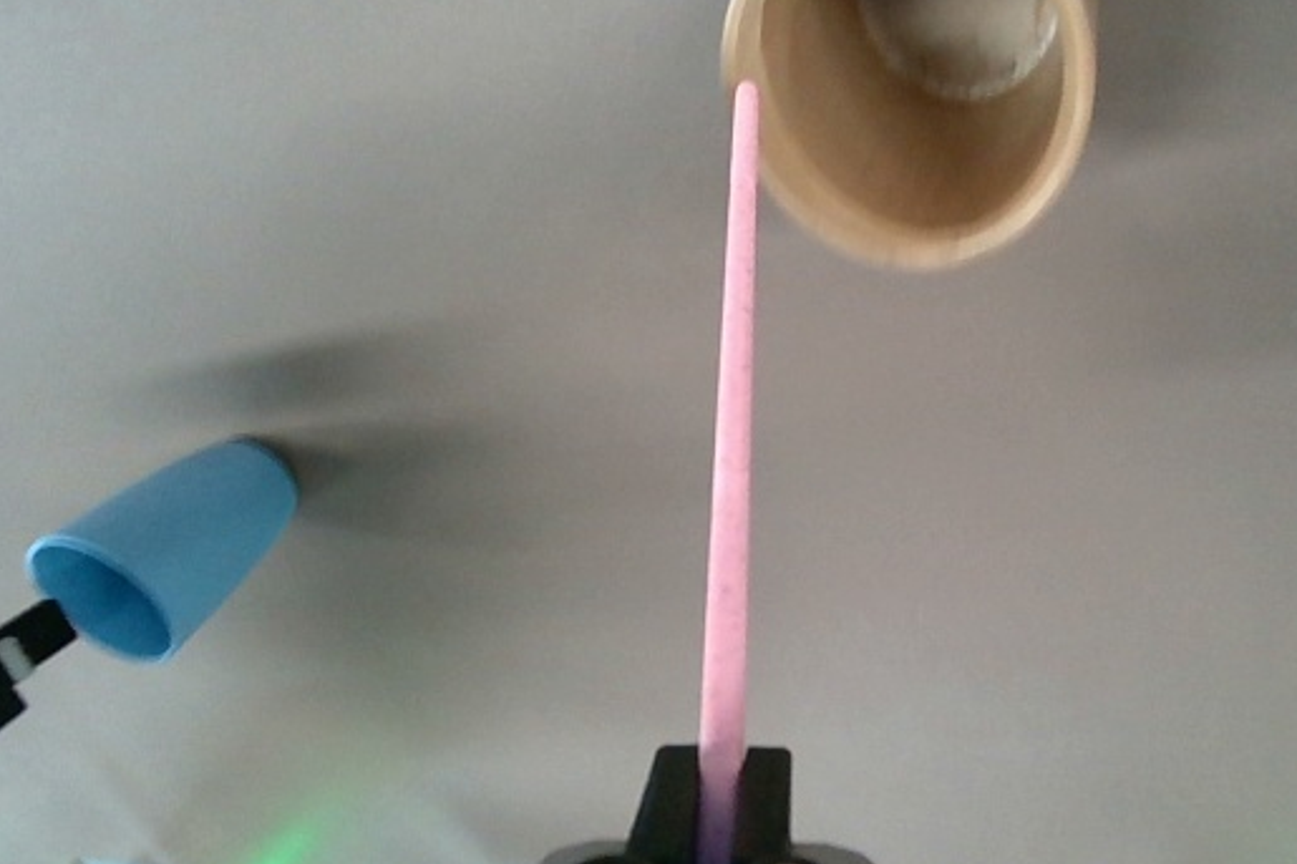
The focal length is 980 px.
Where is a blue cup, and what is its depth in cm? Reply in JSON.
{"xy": [144, 568], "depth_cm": 44.0}
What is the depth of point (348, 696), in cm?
63.8
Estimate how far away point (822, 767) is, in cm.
55.2
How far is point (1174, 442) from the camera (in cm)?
38.2
